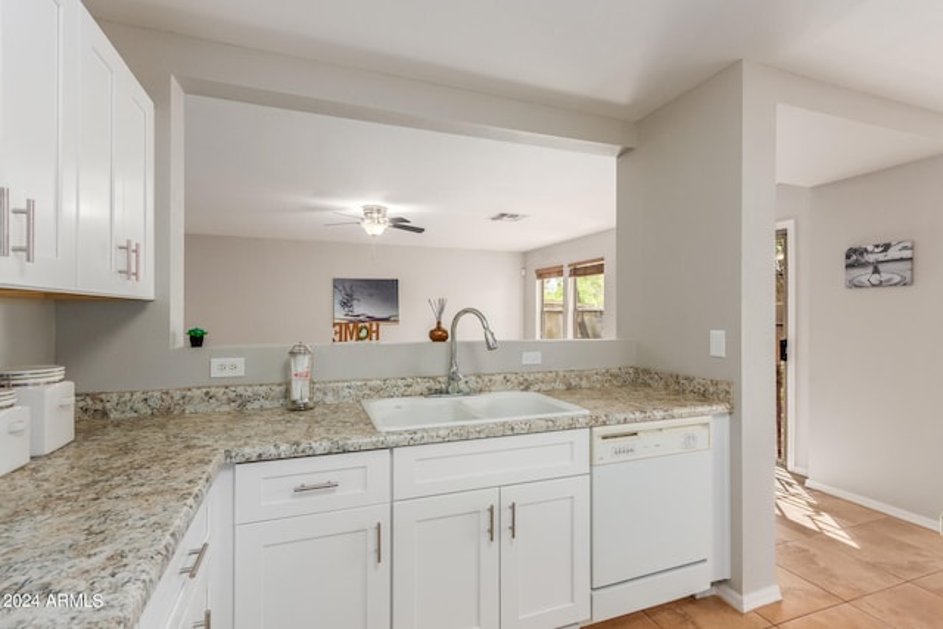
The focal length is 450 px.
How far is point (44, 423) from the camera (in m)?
1.225
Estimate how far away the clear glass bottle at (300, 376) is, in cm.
182.1
